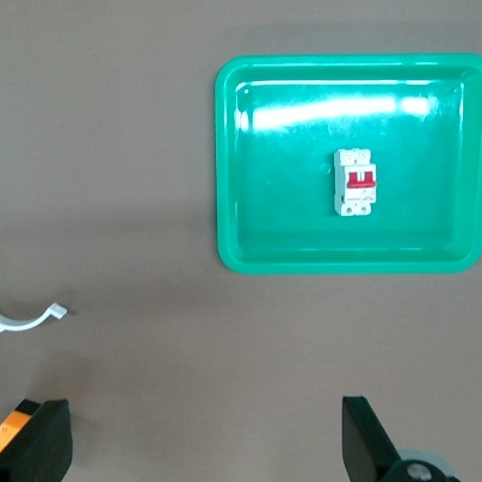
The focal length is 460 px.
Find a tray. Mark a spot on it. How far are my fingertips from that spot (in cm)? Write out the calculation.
Where the fingertips would meet: pixel (206, 406), depth ≈ 16.4 cm
Tray: pixel (418, 110), depth ≈ 56.9 cm
Forward = object depth − fingertip depth = 56.9 − 16.4 = 40.5 cm
Right of the fingertips ≈ 23.5 cm
Down from the fingertips ≈ -21.8 cm
Distance = √(forward² + right² + down²) = √(40.5² + 23.5² + (-21.8)²) = 51.7 cm
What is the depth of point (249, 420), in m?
0.65
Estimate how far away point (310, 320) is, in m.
0.62
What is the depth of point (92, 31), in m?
0.56
